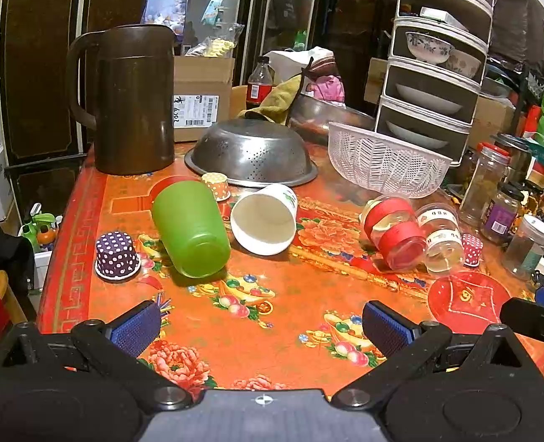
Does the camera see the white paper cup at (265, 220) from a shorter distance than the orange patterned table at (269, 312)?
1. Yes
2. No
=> 2
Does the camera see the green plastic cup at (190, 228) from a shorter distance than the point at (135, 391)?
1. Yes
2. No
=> 2
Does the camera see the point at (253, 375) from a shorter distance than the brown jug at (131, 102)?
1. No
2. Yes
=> 2
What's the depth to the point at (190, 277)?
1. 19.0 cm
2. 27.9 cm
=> 2
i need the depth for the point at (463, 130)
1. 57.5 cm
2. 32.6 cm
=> 1
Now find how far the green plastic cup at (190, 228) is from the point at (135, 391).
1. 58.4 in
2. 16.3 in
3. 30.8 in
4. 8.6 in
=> 4
